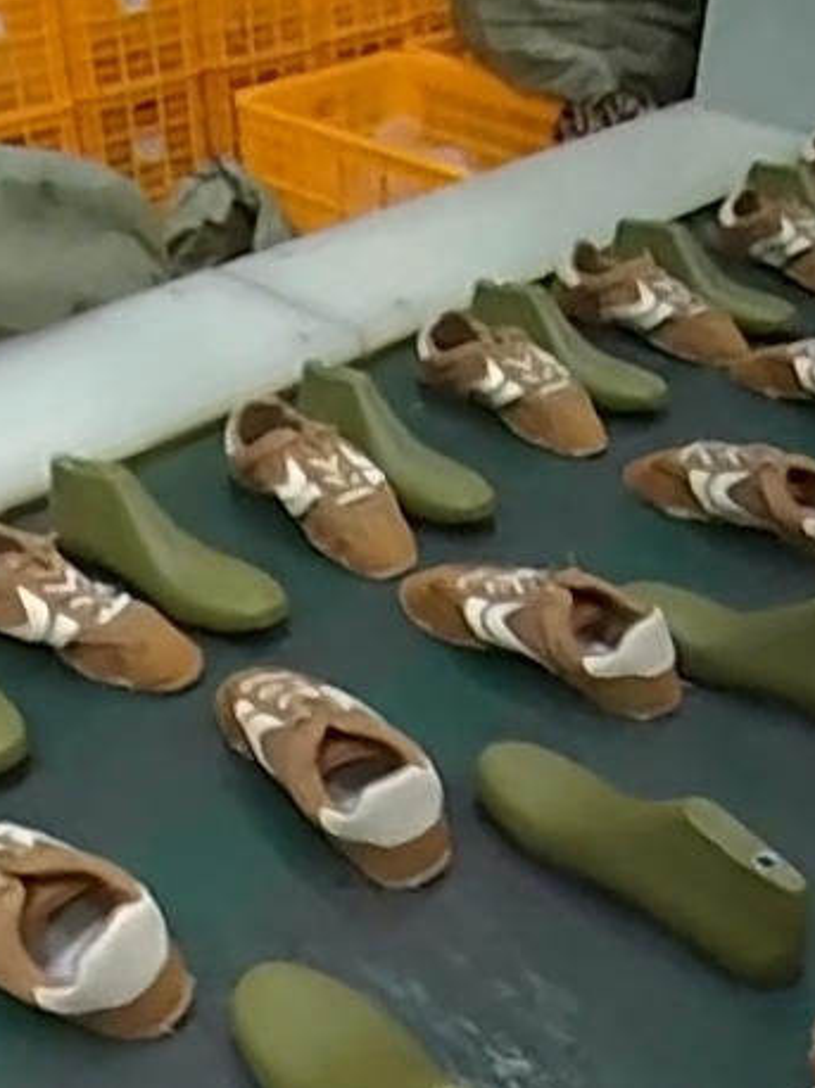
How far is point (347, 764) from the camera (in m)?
0.885
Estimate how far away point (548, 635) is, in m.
1.033
